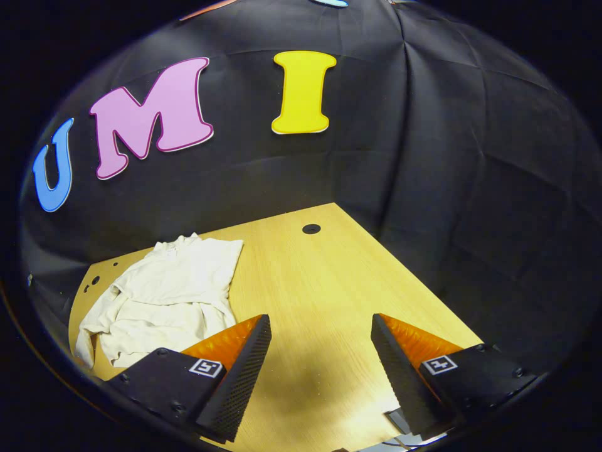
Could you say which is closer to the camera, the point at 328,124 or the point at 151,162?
the point at 151,162

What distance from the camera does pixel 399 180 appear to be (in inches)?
23.53

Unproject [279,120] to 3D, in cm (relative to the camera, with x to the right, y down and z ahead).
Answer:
(-6.3, -32.3, 47.7)

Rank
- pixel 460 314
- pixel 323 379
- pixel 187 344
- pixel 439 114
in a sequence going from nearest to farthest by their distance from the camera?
pixel 323 379 → pixel 187 344 → pixel 439 114 → pixel 460 314

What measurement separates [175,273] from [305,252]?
13.82 inches

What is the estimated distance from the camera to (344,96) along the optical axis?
476 mm

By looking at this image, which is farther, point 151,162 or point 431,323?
point 151,162

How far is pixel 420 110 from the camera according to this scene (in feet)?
1.447

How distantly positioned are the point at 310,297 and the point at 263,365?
17.2 cm

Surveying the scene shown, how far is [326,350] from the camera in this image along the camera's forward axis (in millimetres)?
252

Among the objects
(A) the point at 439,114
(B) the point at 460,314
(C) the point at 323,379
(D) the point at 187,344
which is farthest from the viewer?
(B) the point at 460,314

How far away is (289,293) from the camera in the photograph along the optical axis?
14.73 inches

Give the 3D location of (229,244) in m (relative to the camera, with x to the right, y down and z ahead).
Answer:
(-0.201, 0.058, 0.540)

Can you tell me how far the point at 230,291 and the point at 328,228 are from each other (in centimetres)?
33.2

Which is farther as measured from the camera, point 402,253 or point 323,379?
point 402,253

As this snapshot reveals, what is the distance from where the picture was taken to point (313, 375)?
214mm

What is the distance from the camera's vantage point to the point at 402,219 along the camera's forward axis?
63.4cm

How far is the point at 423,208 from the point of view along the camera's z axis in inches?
22.27

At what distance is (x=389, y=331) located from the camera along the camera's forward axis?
0.341ft

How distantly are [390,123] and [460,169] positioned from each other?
0.905 feet

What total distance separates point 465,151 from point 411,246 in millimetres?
421

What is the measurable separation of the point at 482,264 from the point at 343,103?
0.716 m

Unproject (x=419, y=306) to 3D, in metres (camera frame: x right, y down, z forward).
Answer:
(0.212, 0.164, 0.289)
